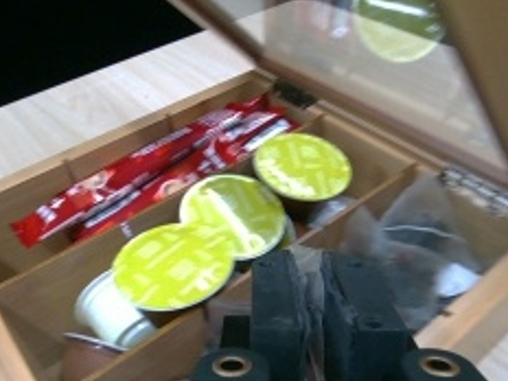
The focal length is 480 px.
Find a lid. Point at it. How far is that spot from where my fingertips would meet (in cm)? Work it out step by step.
Where the fingertips would meet: at (301, 285), depth ≈ 11.2 cm
Lid: at (174, 263), depth ≈ 20.4 cm
Ahead = object depth − fingertip depth = 20.4 − 11.2 = 9.2 cm
Right of the fingertips ≈ -4.7 cm
Down from the fingertips ≈ -0.4 cm
Distance = √(ahead² + right² + down²) = √(9.2² + (-4.7)² + (-0.4)²) = 10.3 cm
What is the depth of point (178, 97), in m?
0.466
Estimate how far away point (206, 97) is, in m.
0.313
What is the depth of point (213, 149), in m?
0.268
